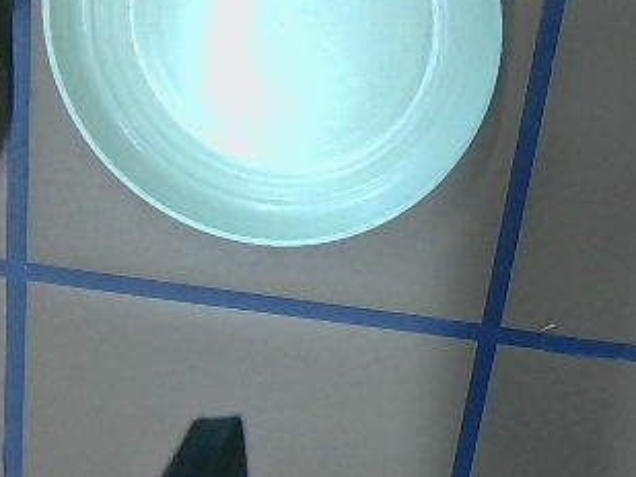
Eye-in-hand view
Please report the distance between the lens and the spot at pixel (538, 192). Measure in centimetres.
about 45.7 centimetres
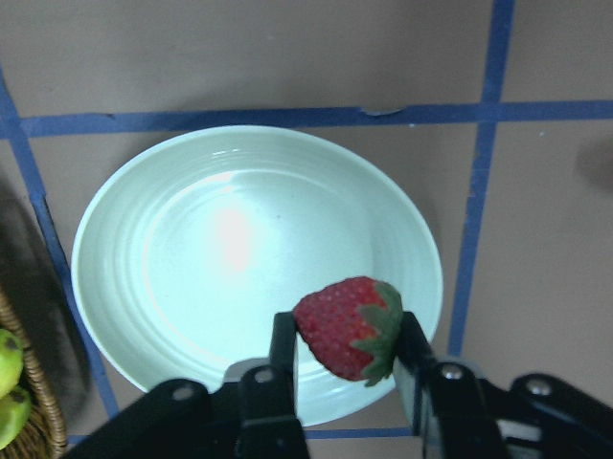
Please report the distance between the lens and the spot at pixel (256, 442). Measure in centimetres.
about 8.0 centimetres
